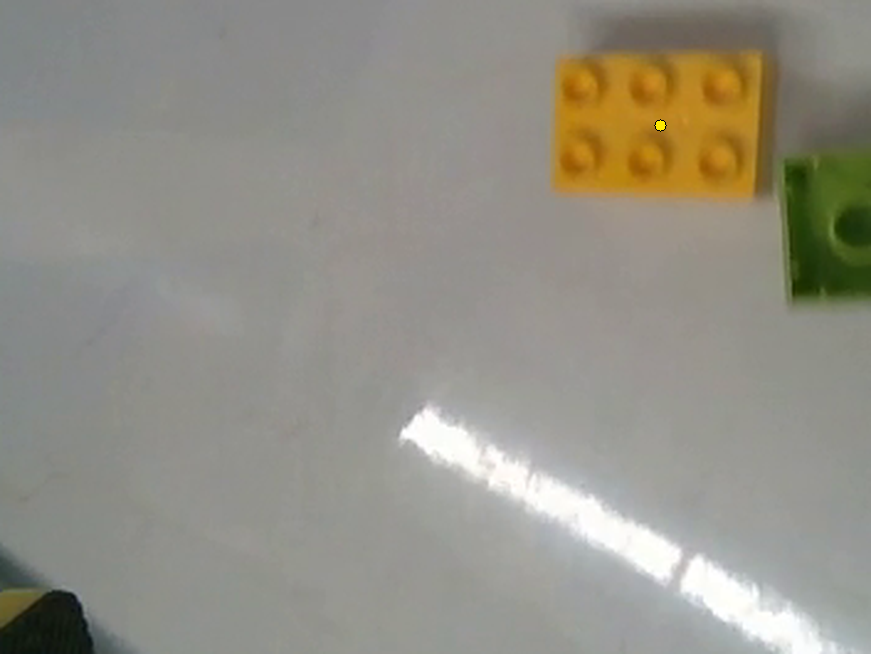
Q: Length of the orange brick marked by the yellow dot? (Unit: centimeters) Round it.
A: 5
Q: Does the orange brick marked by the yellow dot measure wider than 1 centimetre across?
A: yes
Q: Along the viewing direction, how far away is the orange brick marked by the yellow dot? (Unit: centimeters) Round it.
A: 22
